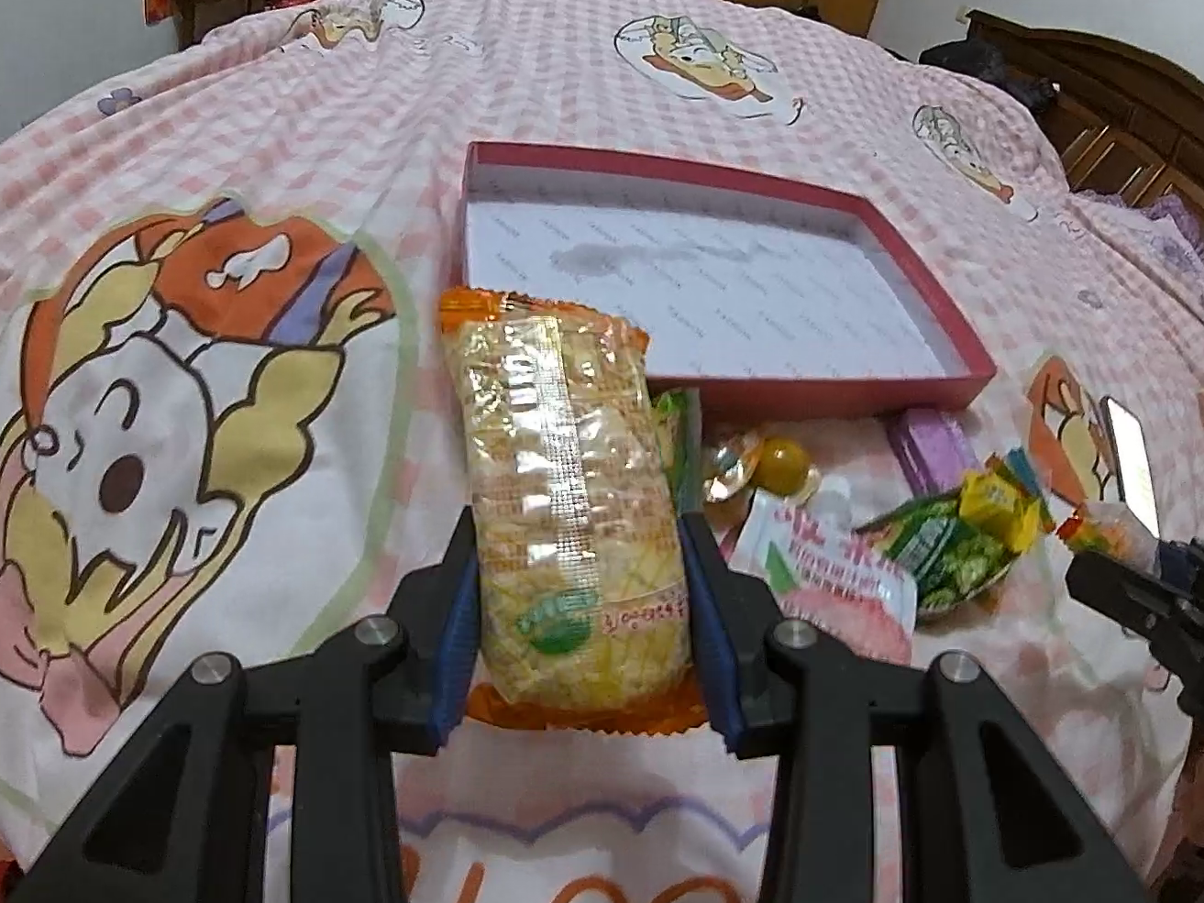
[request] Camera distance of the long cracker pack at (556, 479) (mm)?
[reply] 104 millimeters
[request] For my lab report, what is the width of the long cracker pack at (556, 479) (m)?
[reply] 0.039 meters
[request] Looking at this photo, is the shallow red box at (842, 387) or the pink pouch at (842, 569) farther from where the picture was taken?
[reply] The shallow red box
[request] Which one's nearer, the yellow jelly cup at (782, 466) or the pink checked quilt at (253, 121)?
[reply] The yellow jelly cup
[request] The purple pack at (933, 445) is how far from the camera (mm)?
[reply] 233 millimeters
